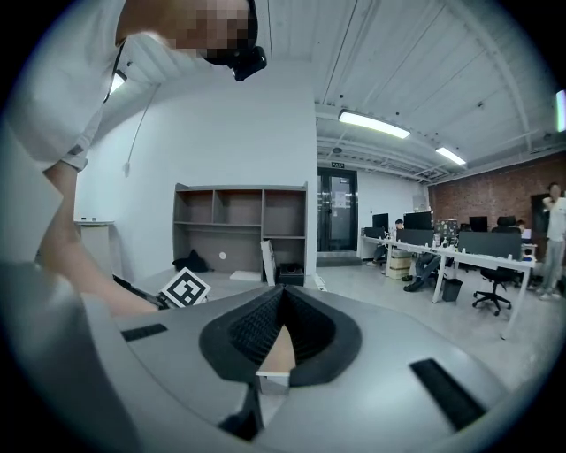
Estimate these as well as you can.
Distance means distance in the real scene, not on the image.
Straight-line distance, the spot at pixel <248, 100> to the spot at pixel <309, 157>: 0.77 m.
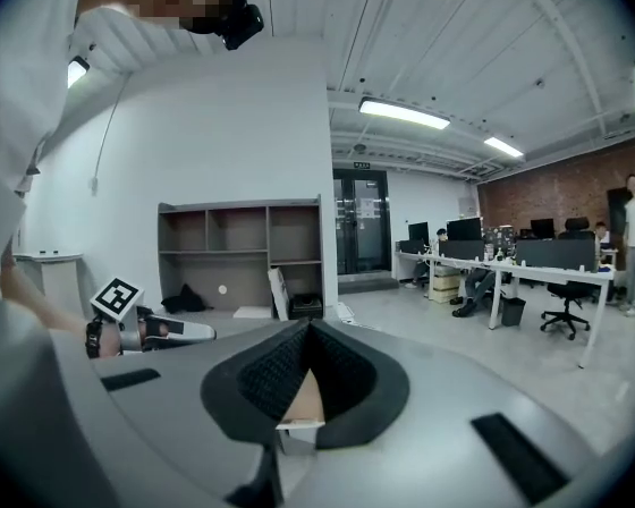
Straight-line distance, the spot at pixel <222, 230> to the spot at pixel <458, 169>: 5.34 m.
